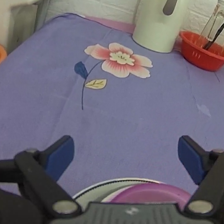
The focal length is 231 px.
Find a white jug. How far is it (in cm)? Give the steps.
Position in the image: (162, 17)
Edge pixels: (141, 1), (186, 13)
Apparent size = √((186 − 141)² + (13 − 1)²) = 47 px
Physical size ≈ 13.5 cm
Depth = focal length × physical size / apparent size = 231 × 13.5 / 47 = 66.4 cm
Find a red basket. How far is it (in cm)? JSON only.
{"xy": [206, 54], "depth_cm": 63.4}
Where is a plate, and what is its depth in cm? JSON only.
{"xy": [89, 191], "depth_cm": 19.5}
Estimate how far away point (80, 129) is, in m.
0.313
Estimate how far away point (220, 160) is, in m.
0.091
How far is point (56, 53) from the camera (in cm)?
46.8
